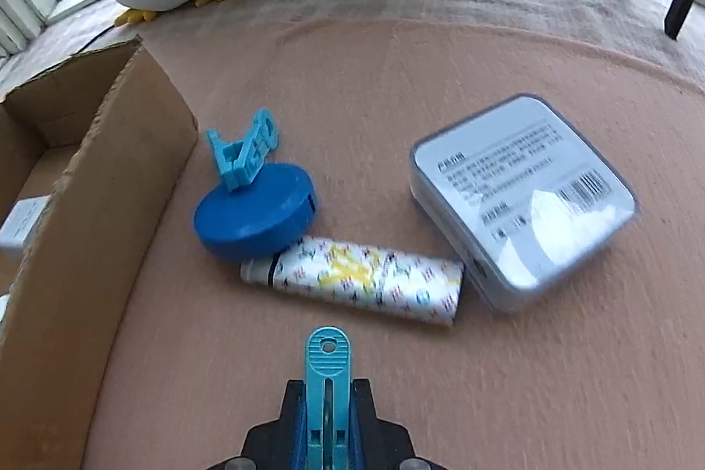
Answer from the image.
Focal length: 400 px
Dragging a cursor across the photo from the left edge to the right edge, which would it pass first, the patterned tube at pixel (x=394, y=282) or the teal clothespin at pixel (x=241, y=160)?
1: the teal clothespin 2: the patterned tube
1
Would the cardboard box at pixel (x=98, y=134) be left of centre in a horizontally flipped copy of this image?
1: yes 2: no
2
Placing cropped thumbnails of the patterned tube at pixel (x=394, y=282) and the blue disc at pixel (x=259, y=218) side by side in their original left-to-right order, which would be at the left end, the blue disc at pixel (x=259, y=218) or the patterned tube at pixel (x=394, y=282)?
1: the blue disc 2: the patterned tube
1
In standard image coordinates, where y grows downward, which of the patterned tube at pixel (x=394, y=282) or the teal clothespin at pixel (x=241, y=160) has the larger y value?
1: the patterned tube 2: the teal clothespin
1
